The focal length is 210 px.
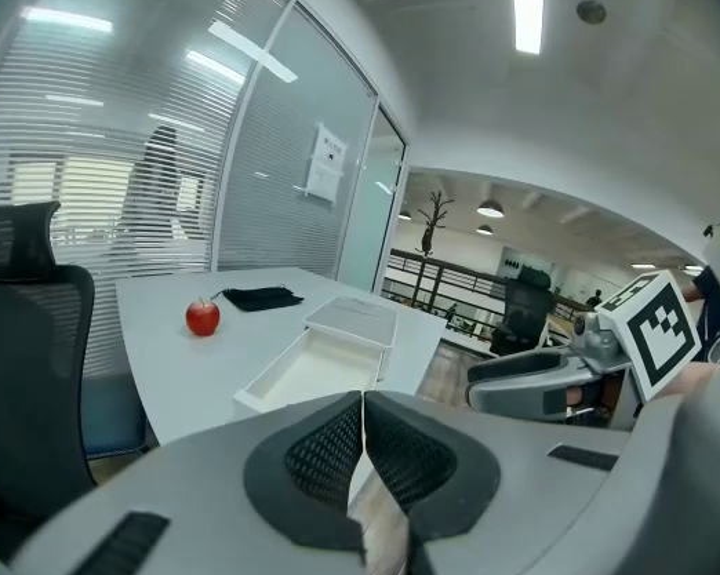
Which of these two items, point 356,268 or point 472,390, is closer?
point 472,390

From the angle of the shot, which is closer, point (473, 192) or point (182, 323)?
point (182, 323)

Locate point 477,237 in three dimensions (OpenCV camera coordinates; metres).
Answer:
(2.247, -0.953, 3.619)

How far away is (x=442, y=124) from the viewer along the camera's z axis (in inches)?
87.71

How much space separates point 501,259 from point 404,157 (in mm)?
2598

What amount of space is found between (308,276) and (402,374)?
862 mm

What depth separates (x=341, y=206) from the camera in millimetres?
1591

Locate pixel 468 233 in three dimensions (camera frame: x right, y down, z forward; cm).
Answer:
(208.8, -104.5, 370.1)

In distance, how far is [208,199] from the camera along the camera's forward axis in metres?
0.761

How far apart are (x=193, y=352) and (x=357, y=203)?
1762 millimetres

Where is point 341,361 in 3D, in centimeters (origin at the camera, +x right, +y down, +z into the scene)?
(-3.9, 15.7, 42.0)

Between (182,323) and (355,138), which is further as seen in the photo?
(355,138)

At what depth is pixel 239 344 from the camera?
1.365 ft

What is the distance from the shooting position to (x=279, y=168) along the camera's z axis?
101.0cm

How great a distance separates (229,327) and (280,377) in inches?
9.61

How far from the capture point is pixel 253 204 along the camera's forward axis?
95.6 cm

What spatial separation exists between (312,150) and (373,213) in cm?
109.1

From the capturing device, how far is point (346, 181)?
155.0 cm

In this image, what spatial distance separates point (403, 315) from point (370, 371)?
0.483 meters

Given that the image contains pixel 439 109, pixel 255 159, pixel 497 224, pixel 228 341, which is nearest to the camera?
pixel 228 341

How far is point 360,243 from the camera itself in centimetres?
209.9

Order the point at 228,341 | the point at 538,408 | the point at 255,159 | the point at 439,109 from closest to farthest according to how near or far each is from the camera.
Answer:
the point at 538,408 < the point at 228,341 < the point at 255,159 < the point at 439,109

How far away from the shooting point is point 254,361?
375mm
